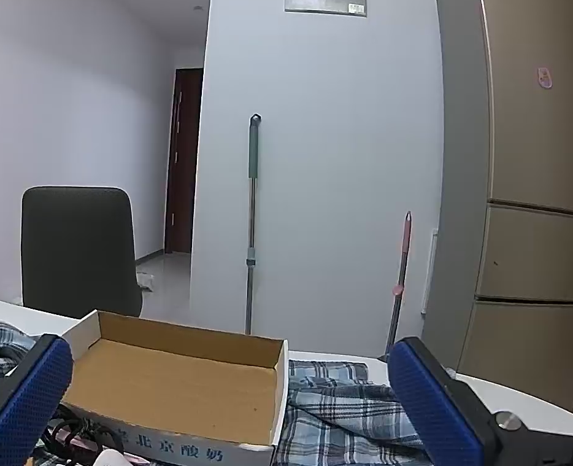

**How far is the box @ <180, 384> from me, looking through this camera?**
The camera's distance to the box @ <180, 384> comes out to 1.2ft.

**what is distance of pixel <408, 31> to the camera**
The depth at pixel <408, 31> is 4.3ft.

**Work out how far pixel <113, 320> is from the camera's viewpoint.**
Along the camera's viewing axis, pixel <113, 320> is 1.4ft out.

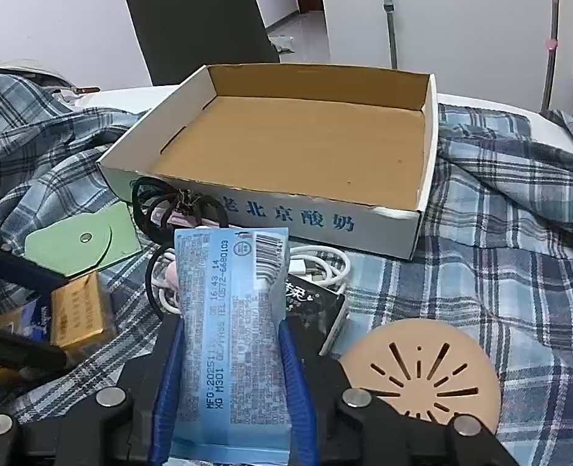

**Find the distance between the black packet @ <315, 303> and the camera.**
In camera coordinates, the black packet @ <315, 303> has a depth of 0.6ft.

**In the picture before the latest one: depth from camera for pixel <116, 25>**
The camera sees pixel <116, 25> at a depth of 8.7ft.

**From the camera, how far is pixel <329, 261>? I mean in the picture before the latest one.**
The z-distance from the camera to pixel <329, 261> is 4.7ft.

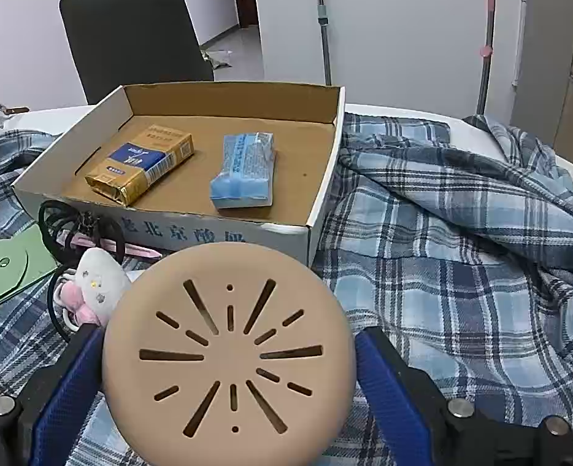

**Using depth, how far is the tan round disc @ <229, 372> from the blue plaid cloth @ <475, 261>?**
The 3D distance between the tan round disc @ <229, 372> and the blue plaid cloth @ <475, 261> comes to 0.6ft.

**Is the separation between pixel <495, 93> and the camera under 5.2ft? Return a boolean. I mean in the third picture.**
true

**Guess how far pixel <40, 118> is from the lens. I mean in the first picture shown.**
The z-distance from the camera to pixel <40, 118> is 6.5ft.

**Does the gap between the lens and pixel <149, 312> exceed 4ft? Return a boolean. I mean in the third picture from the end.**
true

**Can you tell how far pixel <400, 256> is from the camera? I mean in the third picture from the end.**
Judging by eye, pixel <400, 256> is 4.6ft from the camera.

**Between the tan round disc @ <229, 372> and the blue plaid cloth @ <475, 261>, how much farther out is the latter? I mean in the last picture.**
Seen from the camera, the blue plaid cloth @ <475, 261> lies further off than the tan round disc @ <229, 372> by about 0.4ft.

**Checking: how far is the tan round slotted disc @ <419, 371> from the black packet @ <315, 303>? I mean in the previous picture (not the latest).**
Between the tan round slotted disc @ <419, 371> and the black packet @ <315, 303>, the distance is 0.2ft.

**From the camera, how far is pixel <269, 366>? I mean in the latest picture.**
Measured from the camera, pixel <269, 366> is 0.4ft away.

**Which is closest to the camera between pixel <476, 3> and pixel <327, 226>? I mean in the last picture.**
Out of pixel <476, 3> and pixel <327, 226>, closest to the camera is pixel <327, 226>.

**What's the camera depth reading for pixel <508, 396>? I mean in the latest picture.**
The distance from the camera to pixel <508, 396> is 0.5ft.

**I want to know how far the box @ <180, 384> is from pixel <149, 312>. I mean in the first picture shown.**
The distance of the box @ <180, 384> from pixel <149, 312> is about 7.8ft.

